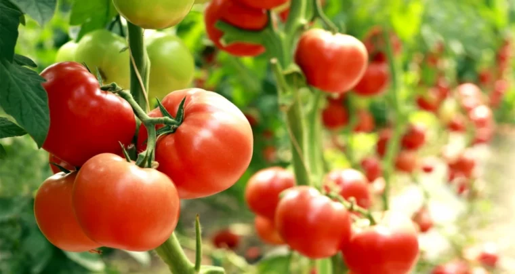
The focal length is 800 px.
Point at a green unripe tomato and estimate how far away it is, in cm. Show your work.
Location: (168, 64)
Edge pixels: (167, 34), (170, 91)
Span in the image = √((170 − 167)² + (91 − 34)²) = 57 px
Actual span ≈ 4.8 cm
Depth = focal length × actual span ÷ span in the image = 800 × 4.8 ÷ 57 = 67.4 cm
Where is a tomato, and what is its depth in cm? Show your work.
Location: (202, 144)
Edge pixels: (197, 88), (208, 195)
Span in the image = √((208 − 197)² + (195 − 88)²) = 108 px
Actual span ≈ 7.2 cm
Depth = focal length × actual span ÷ span in the image = 800 × 7.2 ÷ 108 = 53.3 cm
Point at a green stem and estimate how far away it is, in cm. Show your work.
Location: (139, 65)
Edge pixels: (134, 24), (143, 108)
Span in the image = √((143 − 134)² + (108 − 24)²) = 84 px
Actual span ≈ 6.2 cm
Depth = focal length × actual span ÷ span in the image = 800 × 6.2 ÷ 84 = 59.0 cm
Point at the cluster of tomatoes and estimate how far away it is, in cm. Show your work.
Location: (118, 180)
Edge pixels: (40, 186), (252, 137)
Span in the image = √((252 − 40)² + (186 − 137)²) = 218 px
Actual span ≈ 14.4 cm
Depth = focal length × actual span ÷ span in the image = 800 × 14.4 ÷ 218 = 52.8 cm
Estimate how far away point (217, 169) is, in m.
0.536
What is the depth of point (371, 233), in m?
0.764
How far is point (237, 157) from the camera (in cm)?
54.3
